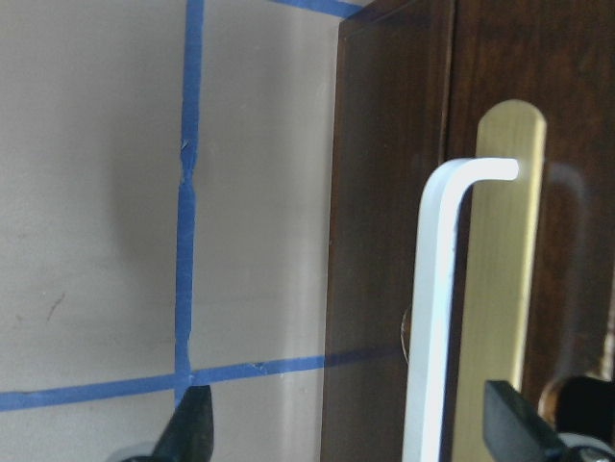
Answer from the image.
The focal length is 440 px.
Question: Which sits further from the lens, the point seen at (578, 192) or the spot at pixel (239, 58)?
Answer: The spot at pixel (239, 58)

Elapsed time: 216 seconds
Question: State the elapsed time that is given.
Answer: The elapsed time is 216 seconds.

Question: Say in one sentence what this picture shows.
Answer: The picture shows a close-up view of a handle on dark brown wood beside a light surface.

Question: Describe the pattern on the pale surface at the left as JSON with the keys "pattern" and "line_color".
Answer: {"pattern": "grid of straight lines", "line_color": "blue"}

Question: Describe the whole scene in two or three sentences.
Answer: A white bar-shaped handle is mounted on a gold-coloured backing plate against a dark brown wooden surface. To the left is a pale, tile-like surface crossed by blue lines. Dark, blurry gripper fingers show at the bottom edge of the view.

